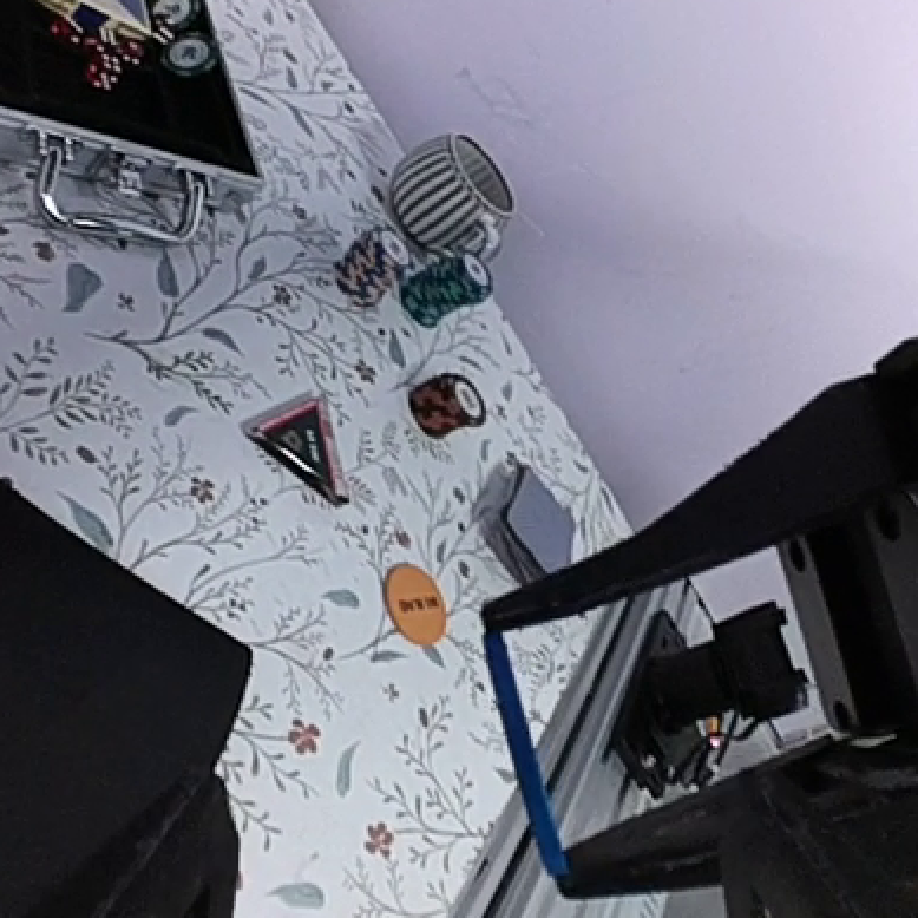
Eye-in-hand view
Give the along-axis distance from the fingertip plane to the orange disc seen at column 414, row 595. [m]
around 0.296 m
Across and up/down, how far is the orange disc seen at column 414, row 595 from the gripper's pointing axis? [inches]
left: 1.5 in / down: 7.9 in
